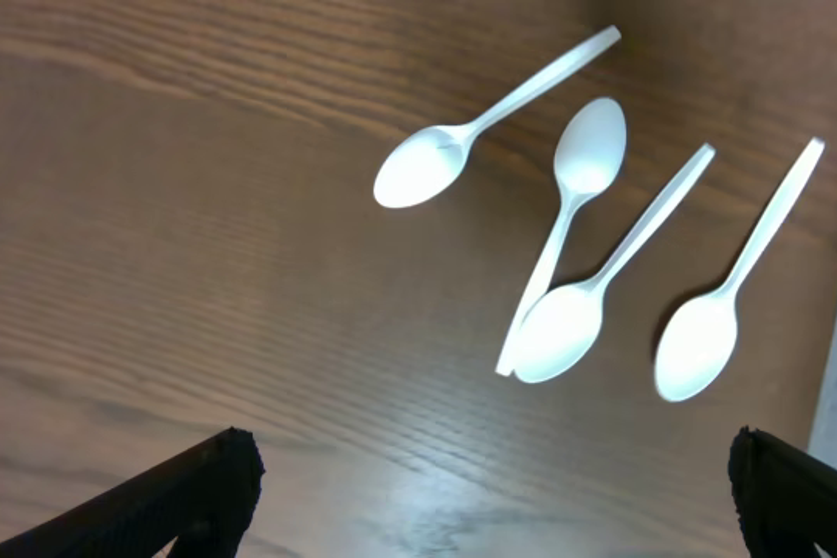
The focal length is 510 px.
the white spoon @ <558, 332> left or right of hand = right
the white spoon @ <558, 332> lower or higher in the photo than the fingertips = higher
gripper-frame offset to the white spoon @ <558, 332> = right 39 mm, down 76 mm, forward 166 mm
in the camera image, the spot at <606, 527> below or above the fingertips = below
